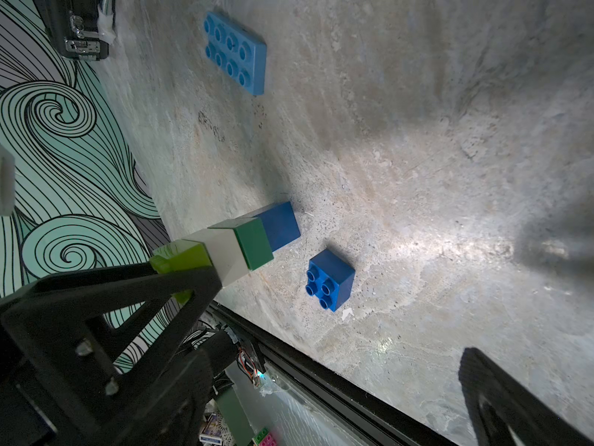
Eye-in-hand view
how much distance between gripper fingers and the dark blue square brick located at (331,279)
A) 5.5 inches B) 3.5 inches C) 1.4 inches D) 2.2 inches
B)
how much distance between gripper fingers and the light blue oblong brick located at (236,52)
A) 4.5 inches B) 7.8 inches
B)
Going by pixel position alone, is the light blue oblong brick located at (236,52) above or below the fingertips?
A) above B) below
A)
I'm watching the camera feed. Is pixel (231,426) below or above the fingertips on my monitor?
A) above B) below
B)
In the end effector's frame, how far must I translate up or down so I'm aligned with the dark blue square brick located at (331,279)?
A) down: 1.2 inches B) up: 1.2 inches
A)
